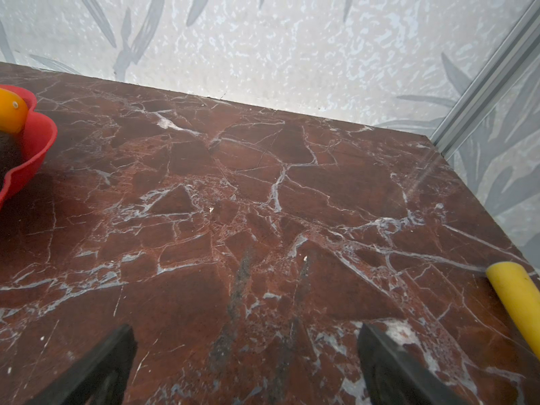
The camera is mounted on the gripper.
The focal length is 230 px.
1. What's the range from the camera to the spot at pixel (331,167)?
around 0.322 m
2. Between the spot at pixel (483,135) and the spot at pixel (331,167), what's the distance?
around 0.281 m
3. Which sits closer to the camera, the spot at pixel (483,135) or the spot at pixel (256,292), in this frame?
the spot at pixel (256,292)
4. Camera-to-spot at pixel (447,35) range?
around 0.373 m
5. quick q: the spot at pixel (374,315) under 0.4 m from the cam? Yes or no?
yes
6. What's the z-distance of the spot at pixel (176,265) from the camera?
around 0.183 m
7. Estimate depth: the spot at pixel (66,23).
around 0.342 m
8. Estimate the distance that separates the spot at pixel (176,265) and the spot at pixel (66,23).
around 0.445 m
